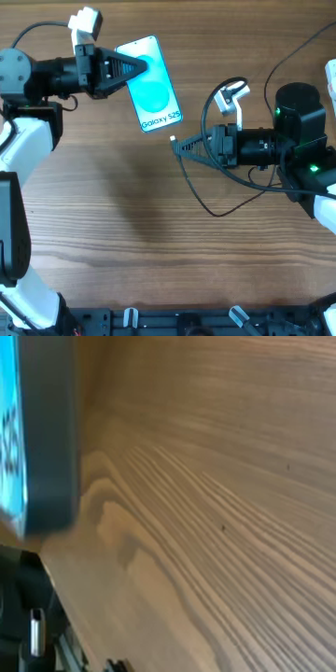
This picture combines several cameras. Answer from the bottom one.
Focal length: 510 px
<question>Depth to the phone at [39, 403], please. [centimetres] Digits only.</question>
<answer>6.0</answer>
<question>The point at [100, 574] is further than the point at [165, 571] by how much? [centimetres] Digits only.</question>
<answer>13.2</answer>
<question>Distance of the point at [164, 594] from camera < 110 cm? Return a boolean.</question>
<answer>true</answer>
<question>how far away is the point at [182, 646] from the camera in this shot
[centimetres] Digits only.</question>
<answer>49.5</answer>
